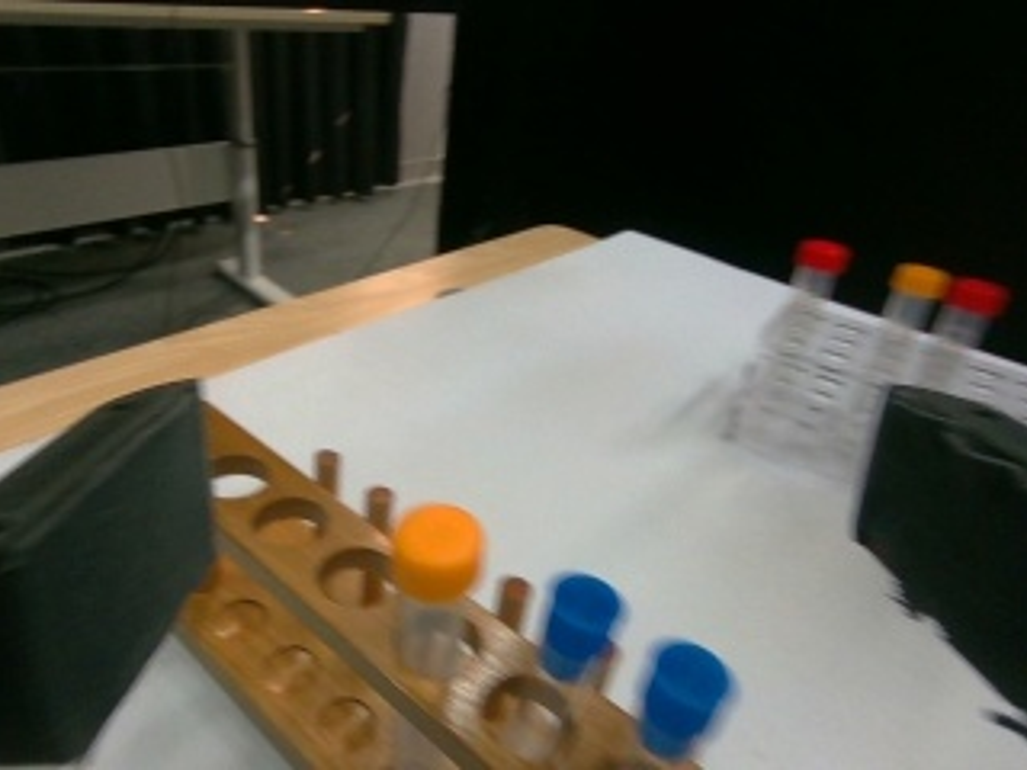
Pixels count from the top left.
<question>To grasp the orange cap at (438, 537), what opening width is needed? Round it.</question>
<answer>Approx. 2 centimetres</answer>
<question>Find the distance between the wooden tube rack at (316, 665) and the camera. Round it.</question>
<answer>Approx. 25 centimetres</answer>
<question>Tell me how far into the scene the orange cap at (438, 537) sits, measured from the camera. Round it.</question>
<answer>Approx. 15 centimetres</answer>
